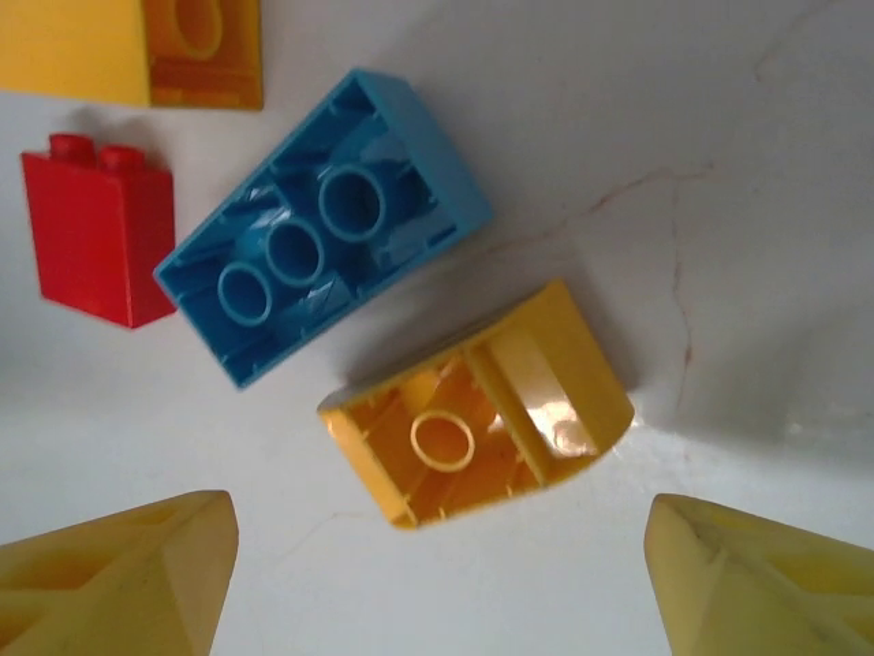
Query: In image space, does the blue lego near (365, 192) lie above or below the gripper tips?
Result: above
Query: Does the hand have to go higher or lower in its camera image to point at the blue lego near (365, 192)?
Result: up
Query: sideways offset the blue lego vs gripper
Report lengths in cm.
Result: left 1.4 cm
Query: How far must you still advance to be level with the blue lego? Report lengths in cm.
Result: 3.1 cm
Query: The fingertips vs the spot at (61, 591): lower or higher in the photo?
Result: higher
